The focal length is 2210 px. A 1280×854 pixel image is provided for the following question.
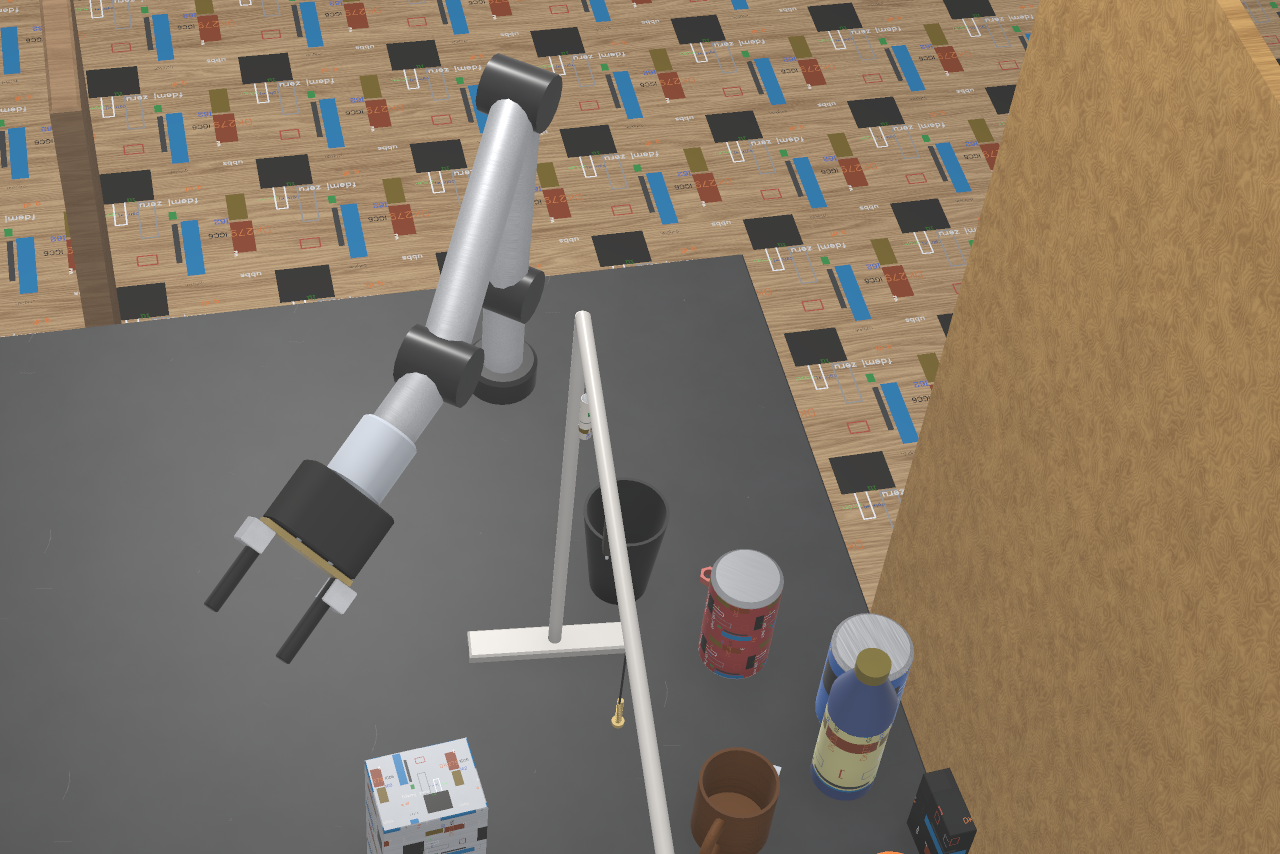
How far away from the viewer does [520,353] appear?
2.217 meters

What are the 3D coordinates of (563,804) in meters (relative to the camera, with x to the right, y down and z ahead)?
(-0.068, 0.334, 1.954)

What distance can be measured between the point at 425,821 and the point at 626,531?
1.460ft

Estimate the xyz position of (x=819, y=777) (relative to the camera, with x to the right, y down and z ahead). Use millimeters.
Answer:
(160, 313, 1973)

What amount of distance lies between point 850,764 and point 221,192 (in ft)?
6.985

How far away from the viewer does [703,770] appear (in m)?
1.900

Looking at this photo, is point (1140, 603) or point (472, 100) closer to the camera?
point (1140, 603)

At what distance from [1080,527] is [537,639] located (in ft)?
2.016

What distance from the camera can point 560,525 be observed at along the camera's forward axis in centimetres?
191.1

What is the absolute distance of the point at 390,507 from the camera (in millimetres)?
2149

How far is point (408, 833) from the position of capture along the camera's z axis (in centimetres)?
174.8

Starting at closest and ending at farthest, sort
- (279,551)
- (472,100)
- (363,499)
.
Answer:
1. (363,499)
2. (279,551)
3. (472,100)

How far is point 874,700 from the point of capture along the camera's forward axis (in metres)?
1.873

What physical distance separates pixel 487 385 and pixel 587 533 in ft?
0.843

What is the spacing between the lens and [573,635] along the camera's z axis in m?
2.056

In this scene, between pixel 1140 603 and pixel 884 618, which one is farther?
pixel 1140 603

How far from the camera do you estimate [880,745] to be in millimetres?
1921
